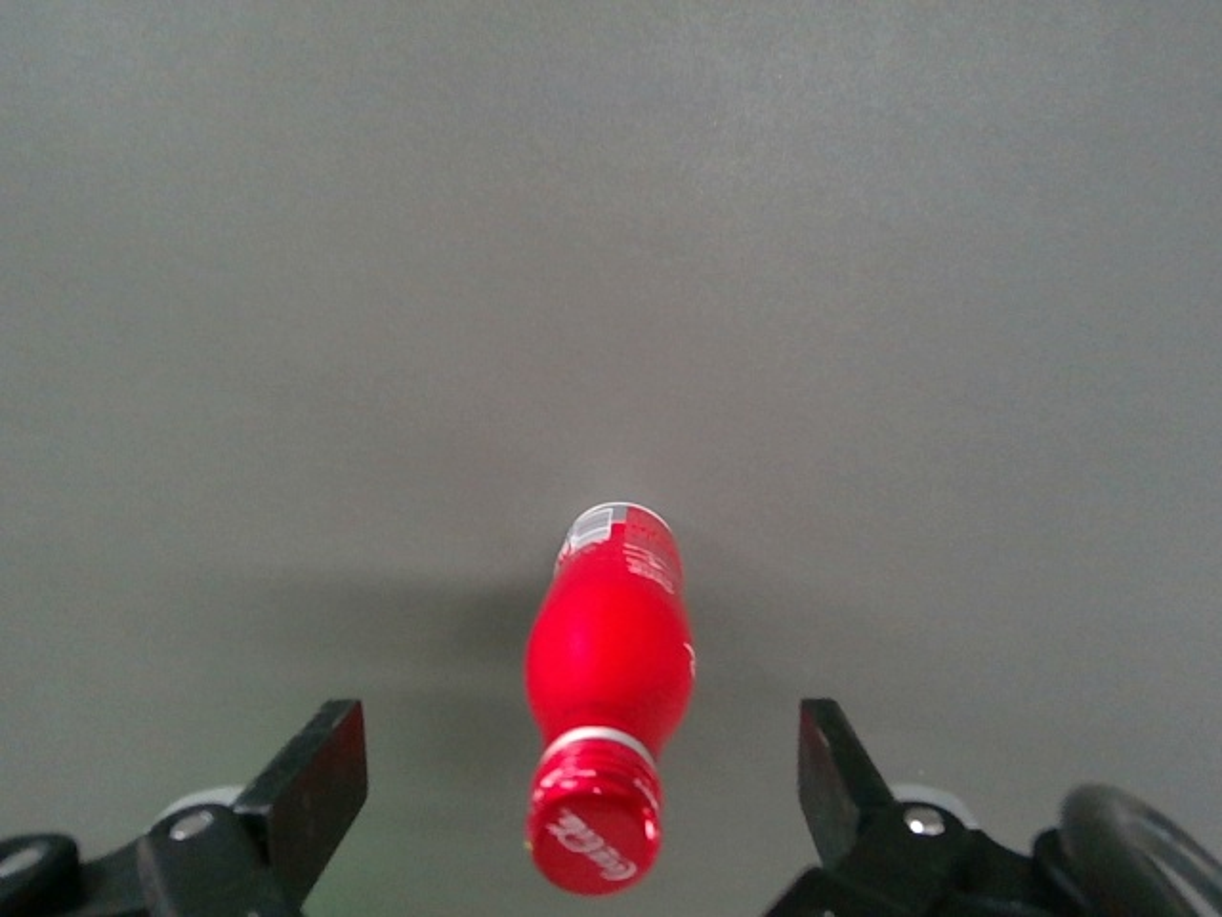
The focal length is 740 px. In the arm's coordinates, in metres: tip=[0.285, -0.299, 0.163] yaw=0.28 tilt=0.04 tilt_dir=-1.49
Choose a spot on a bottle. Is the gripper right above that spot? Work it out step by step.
Bottle: pixel (617, 675)
Going straight down, the gripper lands at: (589, 605)
Gap right in the image ≈ 0.009 m
Gap up in the image ≈ -0.009 m
Image right, in the arm's axes = (cos(yaw), sin(yaw)) = (cos(0.28), sin(0.28)) = (0.961, 0.276)
Image up, in the arm's axes = (-sin(yaw), cos(yaw)) = (-0.276, 0.961)
Move = gap right × image right + gap up × image up = 0.009 × (0.961, 0.276) + (-0.009) × (-0.276, 0.961) = (0.011, -0.006) m
Goal = tip + move = (0.285, -0.299) + (0.011, -0.006) = (0.296, -0.305) m
Length of the move = √(0.011² + (-0.006)²) = 0.013 m
Lined up (within 0.02 m)? 0.013 < 0.02, so yes
